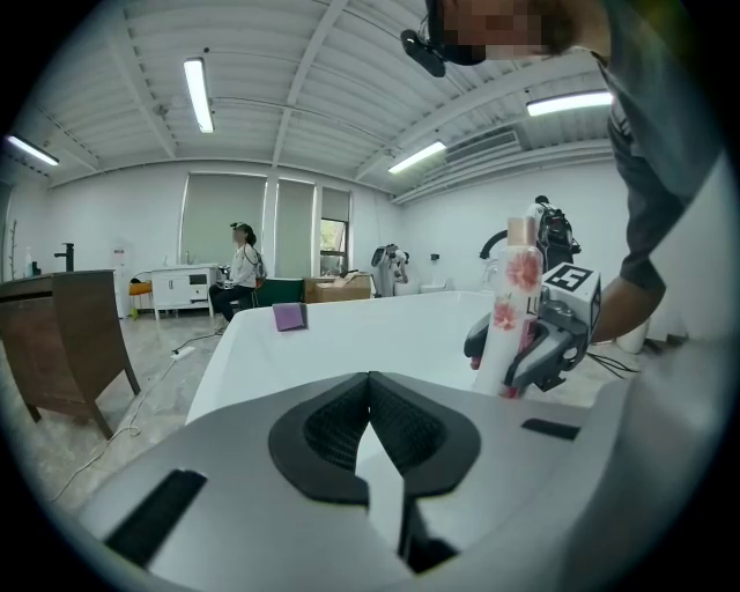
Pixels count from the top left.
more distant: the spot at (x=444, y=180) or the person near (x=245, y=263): The spot at (x=444, y=180)
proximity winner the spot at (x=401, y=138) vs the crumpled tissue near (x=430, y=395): Not in this picture
